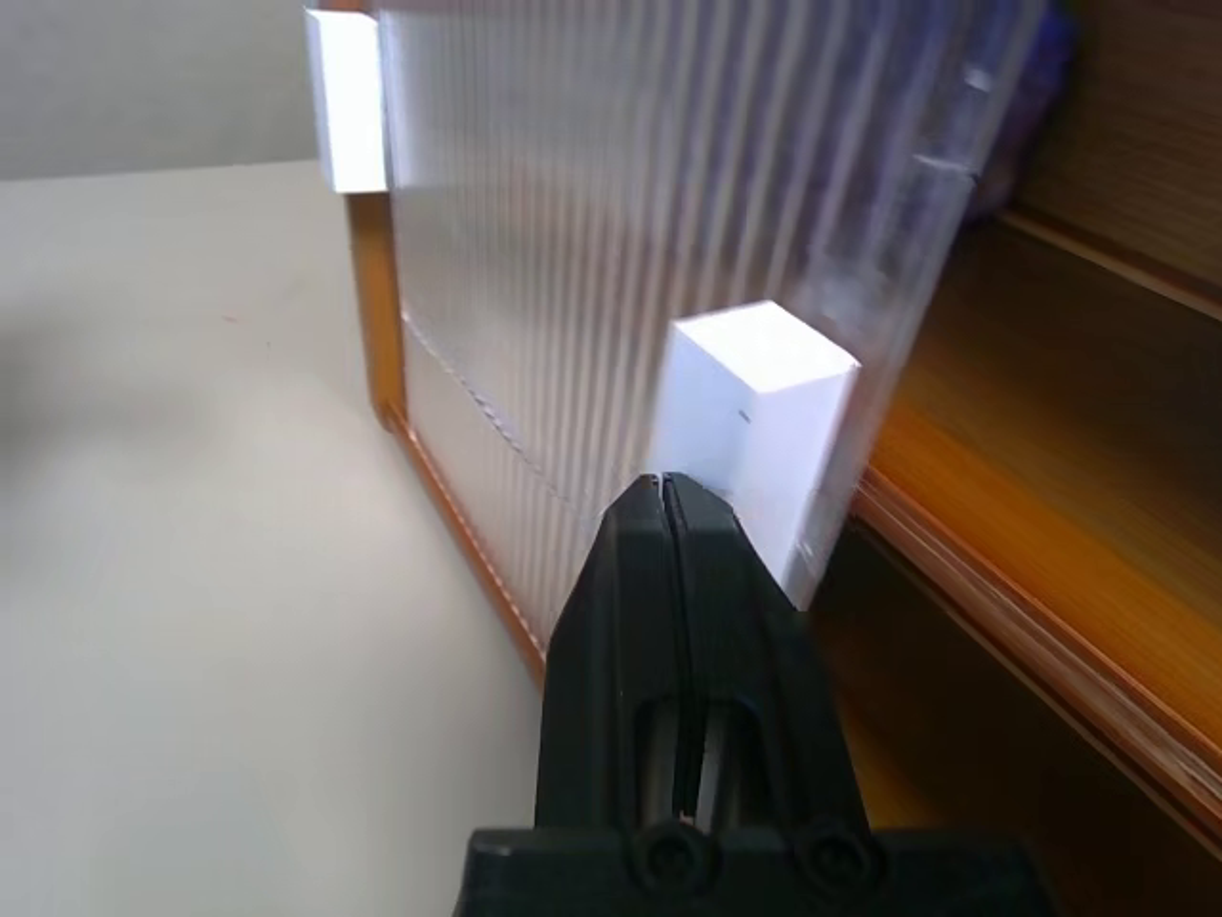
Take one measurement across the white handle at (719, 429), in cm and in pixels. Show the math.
Real span: about 2.5 cm
Opposite edges: (655, 411), (827, 461)
Span in pixels = sqrt((827 - 655)^2 + (461 - 411)^2) = 179 px
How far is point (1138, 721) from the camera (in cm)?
12.5
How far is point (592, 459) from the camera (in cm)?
15.7
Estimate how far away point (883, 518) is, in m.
0.13
